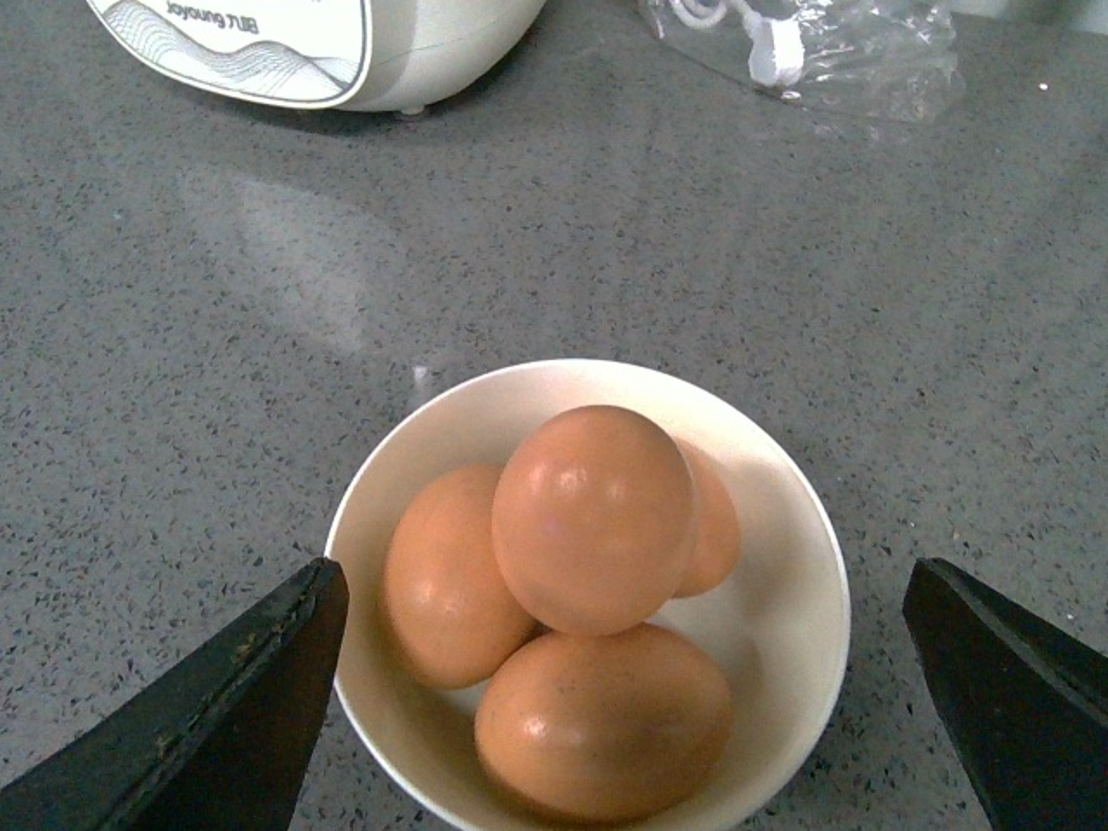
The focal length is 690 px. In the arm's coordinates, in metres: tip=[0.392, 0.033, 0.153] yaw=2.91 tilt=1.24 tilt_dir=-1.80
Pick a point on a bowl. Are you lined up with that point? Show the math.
Bowl: at (774, 624)
Spot straight below the gripper: (589, 703)
Gap right in the image ≈ 0.047 m
Gap up in the image ≈ 0.027 m
Image right, in the arm's axes = (cos(yaw), sin(yaw)) = (cos(2.91), sin(2.91)) = (-0.973, 0.230)
Image up, in the arm's axes = (-sin(yaw), cos(yaw)) = (-0.230, -0.973)
Move = gap right × image right + gap up × image up = 0.047 × (-0.973, 0.230) + 0.027 × (-0.230, -0.973) = (-0.052, -0.015) m
Goal = tip + move = (0.392, 0.033) + (-0.052, -0.015) = (0.340, 0.018) m
Distance to move = √((-0.052)² + (-0.015)²) = 0.054 m
Lined up (within 0.02 m)? 0.054 ≥ 0.02, so no
